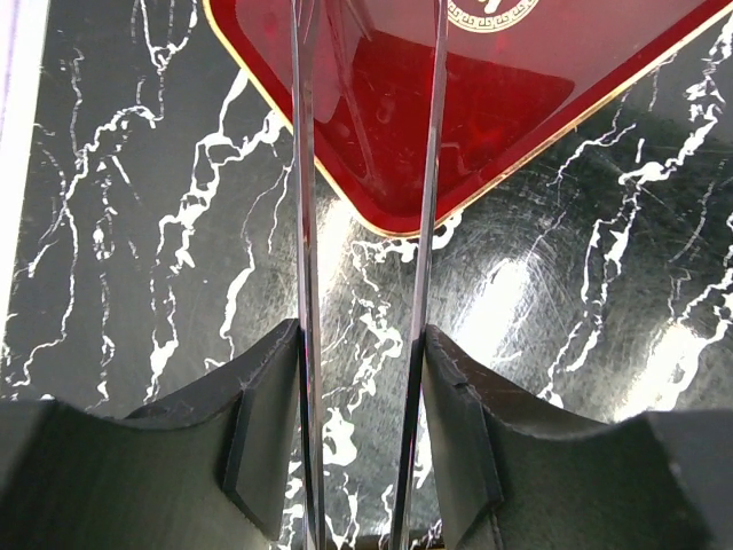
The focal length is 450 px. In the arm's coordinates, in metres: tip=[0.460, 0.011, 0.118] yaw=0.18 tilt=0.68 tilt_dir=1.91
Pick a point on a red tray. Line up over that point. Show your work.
Red tray: at (533, 63)
Going straight down, the gripper lands at: (388, 276)
Error right in the image ~ 0.069 m
Error up in the image ~ 0.108 m
Image right, in the arm's axes = (cos(yaw), sin(yaw)) = (cos(0.18), sin(0.18)) = (0.984, 0.179)
Image up, in the arm's axes = (-sin(yaw), cos(yaw)) = (-0.179, 0.984)
Move = error right * image right + error up * image up = 0.069 * (0.984, 0.179) + 0.108 * (-0.179, 0.984) = (0.049, 0.119) m
New position = tip + move = (0.460, 0.011) + (0.049, 0.119) = (0.509, 0.130) m
Distance to move = sqrt(0.049**2 + 0.119**2) = 0.129 m
Already lined up (within 0.02 m)? 0.129 >= 0.02, so no
